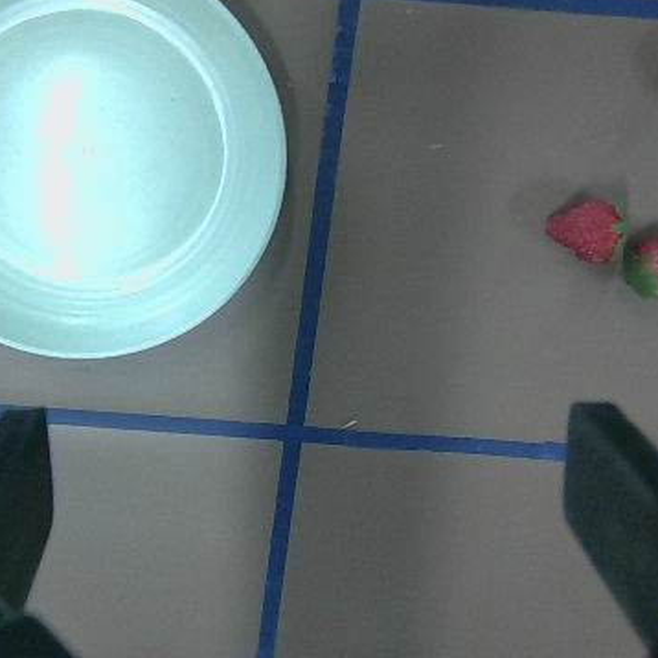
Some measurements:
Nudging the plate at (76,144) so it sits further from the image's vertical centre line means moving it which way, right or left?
left
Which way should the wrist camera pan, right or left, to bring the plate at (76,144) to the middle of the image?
left
